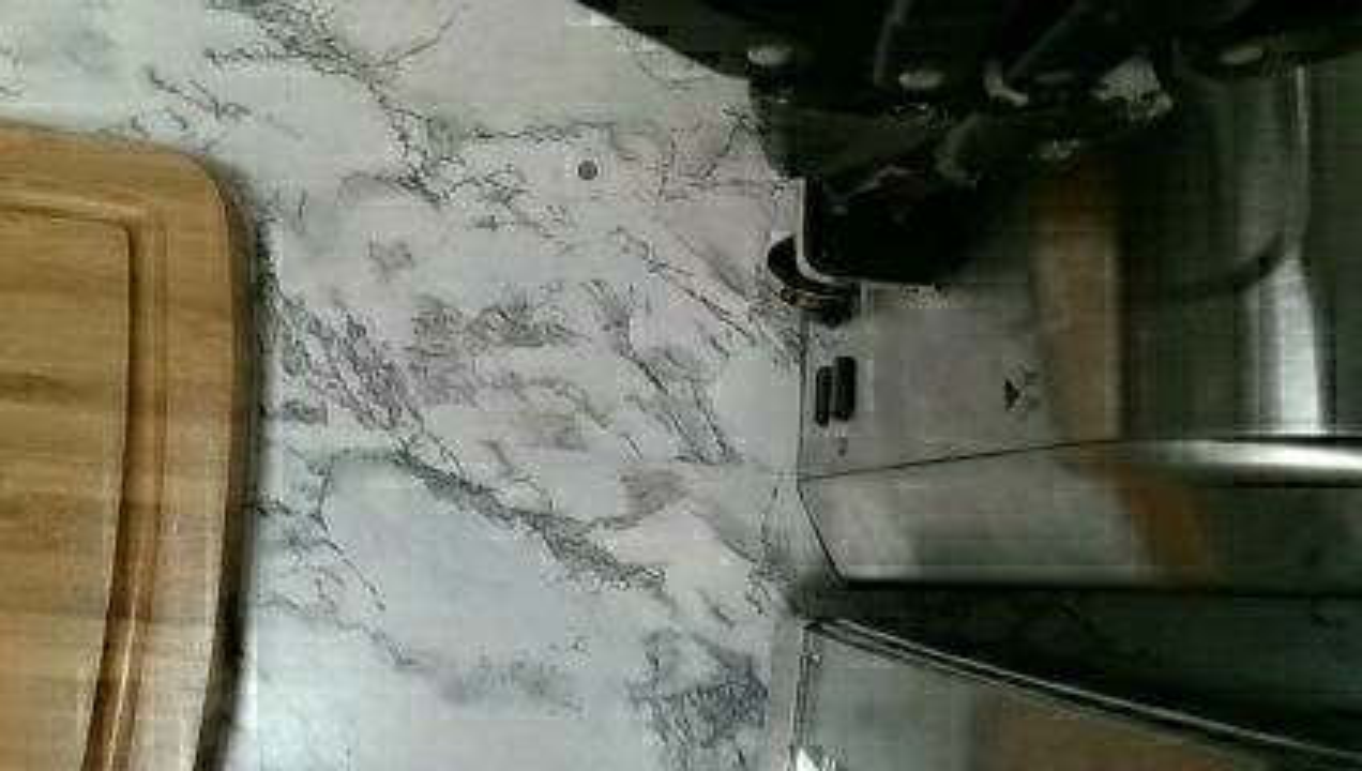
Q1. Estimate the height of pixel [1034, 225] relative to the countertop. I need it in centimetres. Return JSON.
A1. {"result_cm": 14.2}

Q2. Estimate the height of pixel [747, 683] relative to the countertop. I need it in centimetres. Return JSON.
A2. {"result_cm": 0.0}

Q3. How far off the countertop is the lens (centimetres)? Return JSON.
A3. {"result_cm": 29.6}

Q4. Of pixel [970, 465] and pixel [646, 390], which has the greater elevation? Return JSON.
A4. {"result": "pixel [970, 465]"}

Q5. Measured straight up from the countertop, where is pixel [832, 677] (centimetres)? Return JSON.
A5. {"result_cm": 7.3}

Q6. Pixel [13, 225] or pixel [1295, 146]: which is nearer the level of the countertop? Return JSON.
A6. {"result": "pixel [13, 225]"}

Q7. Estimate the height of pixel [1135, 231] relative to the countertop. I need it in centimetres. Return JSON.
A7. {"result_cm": 16.0}

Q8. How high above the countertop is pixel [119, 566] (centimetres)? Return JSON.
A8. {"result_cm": 1.8}

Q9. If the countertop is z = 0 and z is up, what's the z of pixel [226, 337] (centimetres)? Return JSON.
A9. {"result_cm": 1.8}

